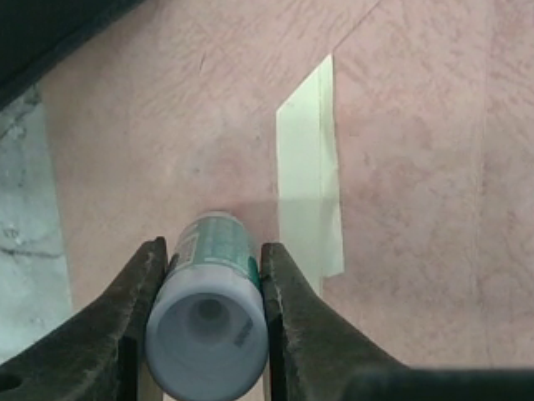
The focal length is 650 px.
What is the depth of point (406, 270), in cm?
17.2
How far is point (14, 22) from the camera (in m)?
0.133
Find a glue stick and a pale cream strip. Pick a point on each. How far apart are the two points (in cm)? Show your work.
Glue stick: at (207, 333), depth ≈ 10.7 cm
Pale cream strip: at (311, 170), depth ≈ 16.6 cm
Difference in the image plane ≈ 3.5 cm
Depth difference = 16.6 - 10.7 = 5.9 cm
Straight-line distance = sqrt(difference in the image plane^2 + depth difference^2) = sqrt(3.5^2 + 5.9^2) = 6.9 cm
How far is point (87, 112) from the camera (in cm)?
16.9
